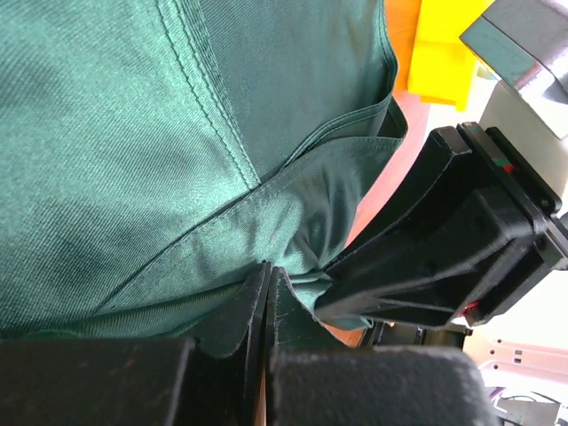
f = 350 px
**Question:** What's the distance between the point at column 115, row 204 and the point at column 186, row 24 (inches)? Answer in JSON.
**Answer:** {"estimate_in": 1.8}

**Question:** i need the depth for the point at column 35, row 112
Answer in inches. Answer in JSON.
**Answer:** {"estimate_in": 2.4}

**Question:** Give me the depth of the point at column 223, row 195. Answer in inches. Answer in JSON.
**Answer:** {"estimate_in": 4.6}

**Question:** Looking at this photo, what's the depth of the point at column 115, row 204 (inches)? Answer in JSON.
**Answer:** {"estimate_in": 3.1}

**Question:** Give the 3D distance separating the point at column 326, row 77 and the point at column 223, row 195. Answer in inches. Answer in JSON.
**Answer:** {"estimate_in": 3.3}

